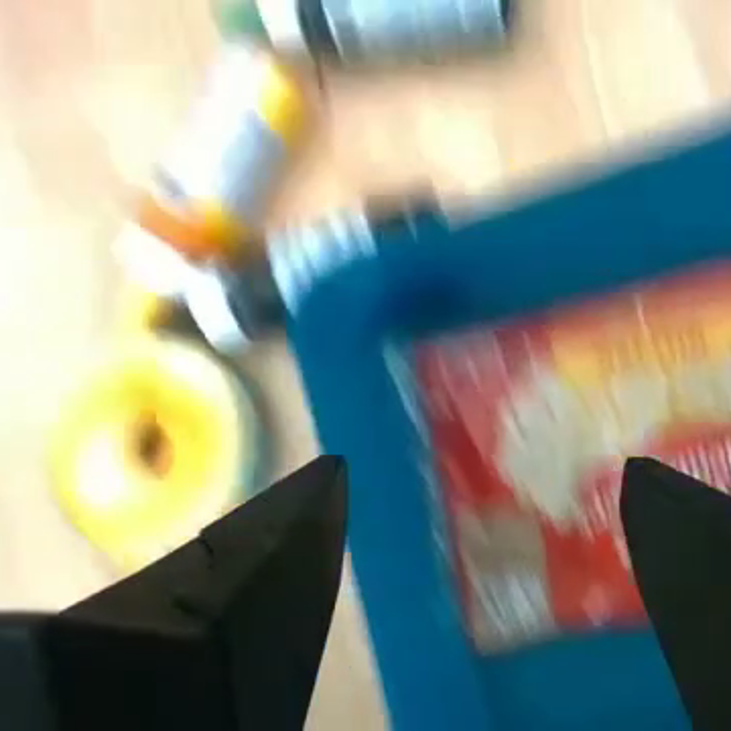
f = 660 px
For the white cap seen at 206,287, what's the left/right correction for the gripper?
94 millimetres left
